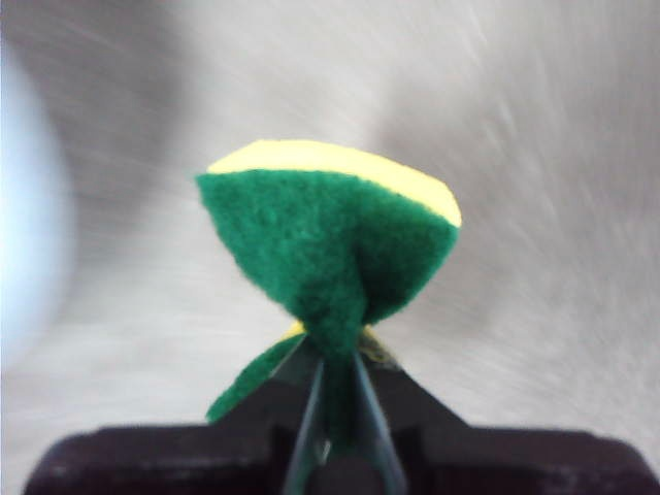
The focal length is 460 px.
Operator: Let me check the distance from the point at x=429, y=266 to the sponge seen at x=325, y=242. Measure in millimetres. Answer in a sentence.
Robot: A string stretched from the point at x=429, y=266 to the sponge seen at x=325, y=242 would measure 28 millimetres.
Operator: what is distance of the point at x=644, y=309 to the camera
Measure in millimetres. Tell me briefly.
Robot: The depth of the point at x=644, y=309 is 198 millimetres.
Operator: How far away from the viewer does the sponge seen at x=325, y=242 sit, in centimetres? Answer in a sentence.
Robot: From where the picture was taken, the sponge seen at x=325, y=242 is about 10.5 centimetres away.
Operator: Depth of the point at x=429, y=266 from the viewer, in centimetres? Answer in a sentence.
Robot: Looking through the camera, the point at x=429, y=266 is about 11.5 centimetres away.
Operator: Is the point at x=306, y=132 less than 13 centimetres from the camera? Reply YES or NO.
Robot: NO
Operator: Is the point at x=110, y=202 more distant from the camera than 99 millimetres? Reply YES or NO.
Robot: YES
